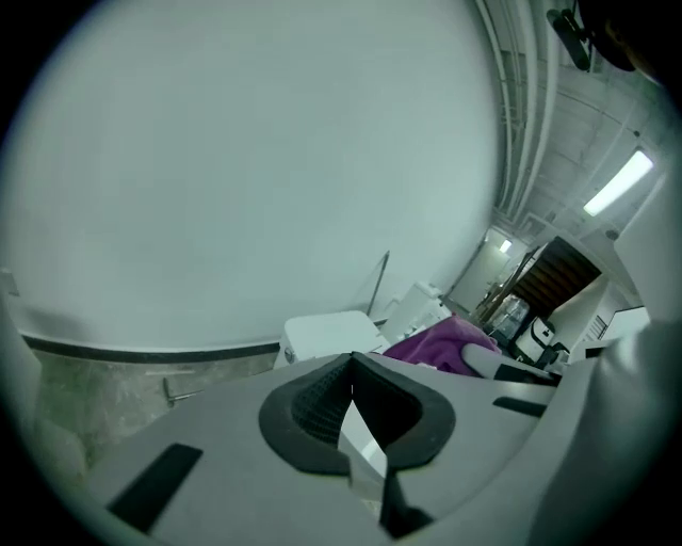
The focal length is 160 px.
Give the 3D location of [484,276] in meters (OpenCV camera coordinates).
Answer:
(3.578, 0.041, 3.442)

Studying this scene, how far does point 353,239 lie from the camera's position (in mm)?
767

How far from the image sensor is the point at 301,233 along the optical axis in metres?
0.59

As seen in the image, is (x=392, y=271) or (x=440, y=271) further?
(x=440, y=271)

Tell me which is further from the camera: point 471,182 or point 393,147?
point 471,182

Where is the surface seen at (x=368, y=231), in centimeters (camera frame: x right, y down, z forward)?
(11.2, -21.8, 79.6)

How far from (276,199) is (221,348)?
73.3 cm

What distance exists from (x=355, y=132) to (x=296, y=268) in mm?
569

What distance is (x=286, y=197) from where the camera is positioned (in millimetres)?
479

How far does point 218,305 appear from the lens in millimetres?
539

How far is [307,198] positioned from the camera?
1.713ft

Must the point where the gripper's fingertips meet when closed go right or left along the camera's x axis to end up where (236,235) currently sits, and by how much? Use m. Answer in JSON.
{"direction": "left", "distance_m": 0.359}

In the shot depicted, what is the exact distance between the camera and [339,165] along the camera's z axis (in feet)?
1.67

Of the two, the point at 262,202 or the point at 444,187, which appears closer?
the point at 262,202

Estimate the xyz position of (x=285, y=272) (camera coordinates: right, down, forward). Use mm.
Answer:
(-254, -11, 651)

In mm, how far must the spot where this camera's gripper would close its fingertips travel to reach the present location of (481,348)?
151

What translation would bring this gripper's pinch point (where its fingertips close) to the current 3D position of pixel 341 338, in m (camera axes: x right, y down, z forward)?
(-0.023, 0.167, 0.428)

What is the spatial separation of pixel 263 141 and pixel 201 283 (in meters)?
0.49

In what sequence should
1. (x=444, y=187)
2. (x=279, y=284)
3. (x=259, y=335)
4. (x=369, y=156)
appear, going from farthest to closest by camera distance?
1. (x=444, y=187)
2. (x=259, y=335)
3. (x=279, y=284)
4. (x=369, y=156)

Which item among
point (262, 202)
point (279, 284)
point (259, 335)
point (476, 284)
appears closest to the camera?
point (262, 202)

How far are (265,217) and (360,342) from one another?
54.9 cm

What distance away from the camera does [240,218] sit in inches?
16.95

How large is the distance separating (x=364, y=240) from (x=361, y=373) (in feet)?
2.54

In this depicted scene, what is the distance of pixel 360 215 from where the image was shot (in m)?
0.71

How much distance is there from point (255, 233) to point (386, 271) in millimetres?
866

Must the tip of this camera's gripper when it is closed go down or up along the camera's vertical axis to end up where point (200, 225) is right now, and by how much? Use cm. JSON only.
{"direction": "up", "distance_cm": 19.8}

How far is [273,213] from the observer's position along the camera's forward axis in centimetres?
48.6
